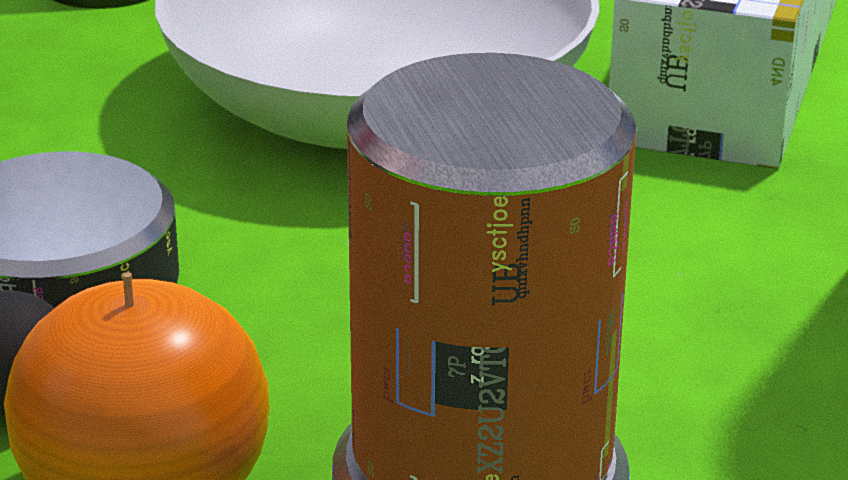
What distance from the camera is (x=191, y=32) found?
2.646 feet

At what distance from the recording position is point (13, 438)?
0.544 meters

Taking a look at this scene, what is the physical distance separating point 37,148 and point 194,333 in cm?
26.1

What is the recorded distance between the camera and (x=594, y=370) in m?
0.499

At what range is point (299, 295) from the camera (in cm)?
68.1

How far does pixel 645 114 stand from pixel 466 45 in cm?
10.8

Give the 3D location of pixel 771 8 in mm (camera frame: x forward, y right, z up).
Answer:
(739, 134, 90)

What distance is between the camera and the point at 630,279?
691 millimetres

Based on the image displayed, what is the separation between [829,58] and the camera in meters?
0.853

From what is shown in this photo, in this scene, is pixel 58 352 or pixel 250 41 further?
pixel 250 41

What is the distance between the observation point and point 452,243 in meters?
0.467

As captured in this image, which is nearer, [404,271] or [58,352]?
[404,271]

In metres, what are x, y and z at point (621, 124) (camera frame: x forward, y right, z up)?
(0.481, 0.050, 0.029)

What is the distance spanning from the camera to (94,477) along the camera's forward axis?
528mm

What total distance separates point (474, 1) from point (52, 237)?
0.276m

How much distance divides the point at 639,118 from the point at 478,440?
0.302 m

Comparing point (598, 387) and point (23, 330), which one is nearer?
point (598, 387)

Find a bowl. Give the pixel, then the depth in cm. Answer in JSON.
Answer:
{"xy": [348, 49], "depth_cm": 84.7}
